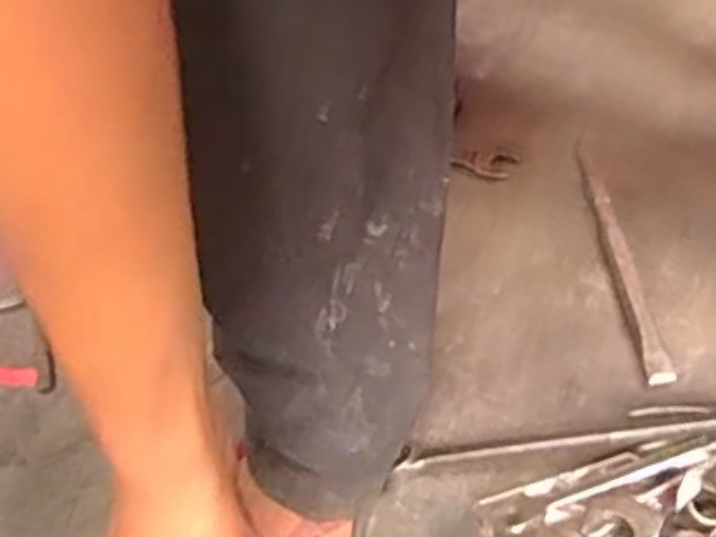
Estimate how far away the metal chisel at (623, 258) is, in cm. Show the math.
Edges: (578, 151), (665, 388)
Real span ≈ 19.9 cm
Span in the image = √((665 − 578)² + (388 − 151)²) = 252 px
Focal length ≈ 970 px
Distance from the camera = focal length × real span / span in the image = 970 × 19.9 / 252 = 76.6 cm
